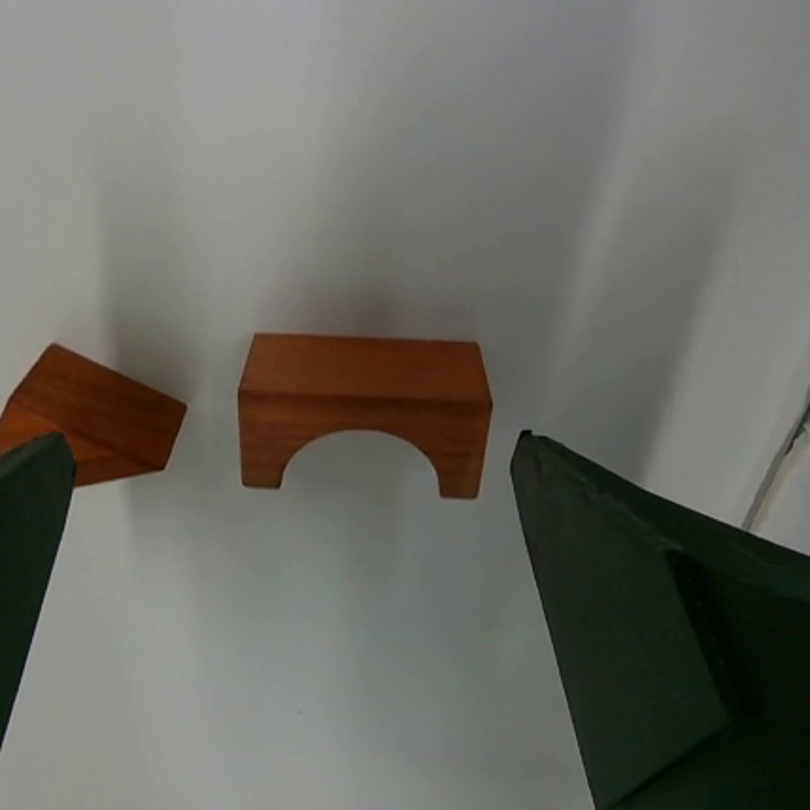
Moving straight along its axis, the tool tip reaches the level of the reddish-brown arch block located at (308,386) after 1 inch.
